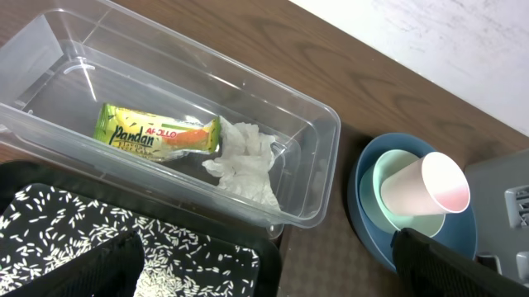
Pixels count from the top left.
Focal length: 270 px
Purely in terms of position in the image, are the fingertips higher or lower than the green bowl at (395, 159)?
In the image, the fingertips appear lower than the green bowl at (395, 159).

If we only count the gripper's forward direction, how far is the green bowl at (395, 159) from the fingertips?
25.5 centimeters forward.

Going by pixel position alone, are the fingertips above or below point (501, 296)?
In the photo, the fingertips are above point (501, 296).

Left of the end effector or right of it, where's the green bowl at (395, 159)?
Confirmed: right.

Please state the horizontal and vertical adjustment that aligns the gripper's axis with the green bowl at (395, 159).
You'd move 17.8 centimeters right and 10.4 centimeters down.

